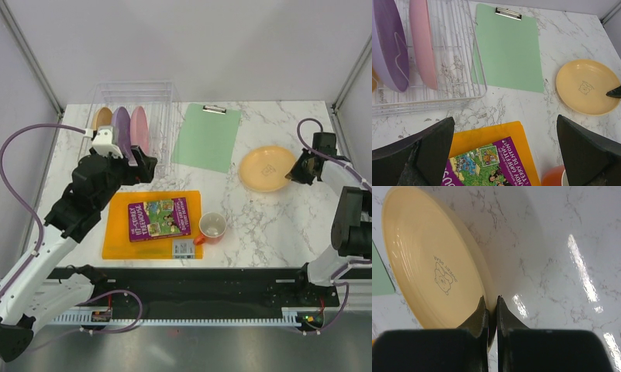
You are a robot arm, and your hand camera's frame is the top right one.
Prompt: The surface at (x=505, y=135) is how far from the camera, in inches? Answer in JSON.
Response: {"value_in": 17.3}

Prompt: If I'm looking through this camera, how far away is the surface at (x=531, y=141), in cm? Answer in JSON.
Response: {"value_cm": 45.1}

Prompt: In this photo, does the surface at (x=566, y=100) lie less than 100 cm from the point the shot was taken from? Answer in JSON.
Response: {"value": true}

